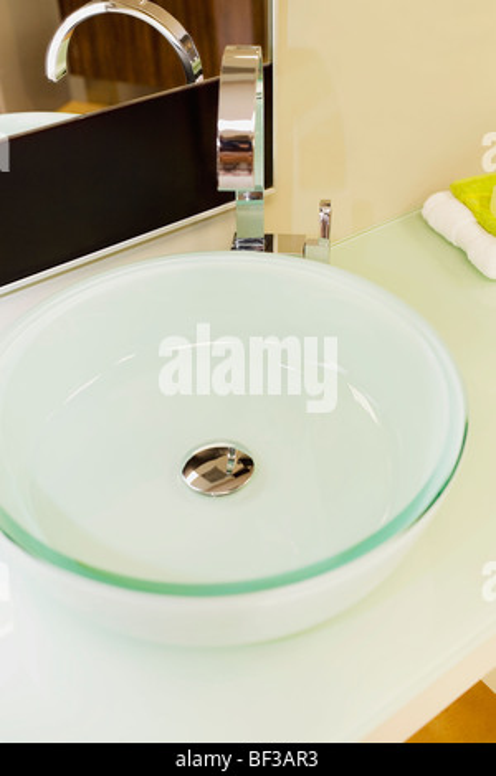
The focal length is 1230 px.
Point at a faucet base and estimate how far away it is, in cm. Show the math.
Location: (286, 246)
Edge pixels: (233, 241), (329, 250)
Span in the image = √((329 − 233)² + (250 − 241)²) = 96 px
True span ≈ 9.8 cm
Depth = focal length × true span / span in the image = 1230 × 9.8 / 96 = 125.6 cm
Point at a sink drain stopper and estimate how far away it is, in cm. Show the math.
Location: (219, 469)
Edge pixels: (182, 476), (253, 464)
Span in the image = √((253 − 182)² + (476 − 464)²) = 72 px
True span ≈ 6.6 cm
Depth = focal length × true span / span in the image = 1230 × 6.6 / 72 = 112.8 cm
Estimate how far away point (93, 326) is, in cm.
118.9
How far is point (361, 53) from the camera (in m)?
1.318
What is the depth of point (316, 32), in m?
1.273
